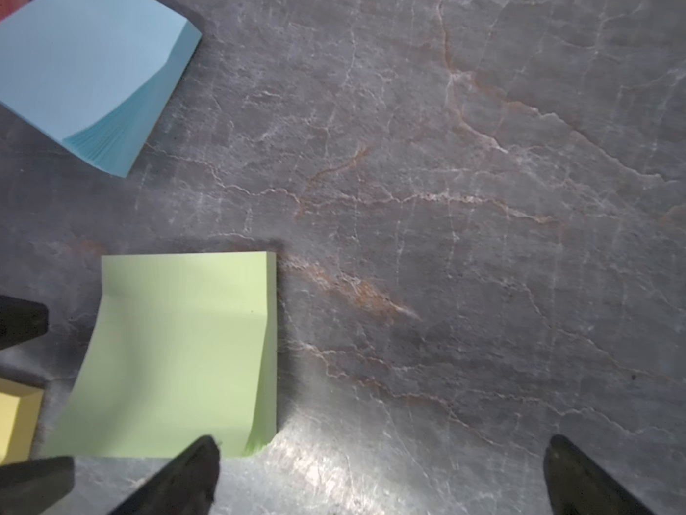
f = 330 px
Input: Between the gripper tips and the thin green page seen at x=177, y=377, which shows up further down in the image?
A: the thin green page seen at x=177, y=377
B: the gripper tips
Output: B
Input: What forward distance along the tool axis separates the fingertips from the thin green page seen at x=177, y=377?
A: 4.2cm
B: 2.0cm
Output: A
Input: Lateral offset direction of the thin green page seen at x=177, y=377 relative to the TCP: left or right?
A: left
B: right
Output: A
